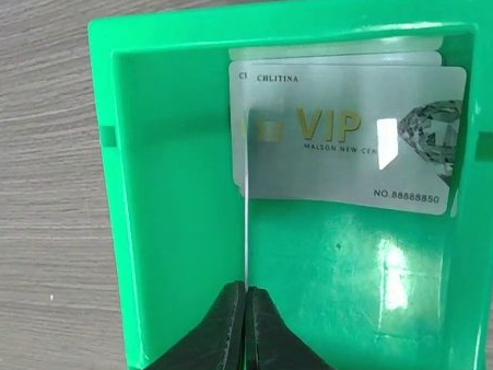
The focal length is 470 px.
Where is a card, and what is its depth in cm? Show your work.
Location: (344, 129)
Edge pixels: (343, 201), (347, 64)
Span in pixels = sqrt((347 - 343)**2 + (201 - 64)**2) = 137 px
Actual span ~ 5.4 cm
Distance from the camera = focal length * actual span / span in pixels = 470 * 5.4 / 137 = 18.5 cm
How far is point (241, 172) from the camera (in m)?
0.214
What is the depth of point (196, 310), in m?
0.199
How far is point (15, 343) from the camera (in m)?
0.340
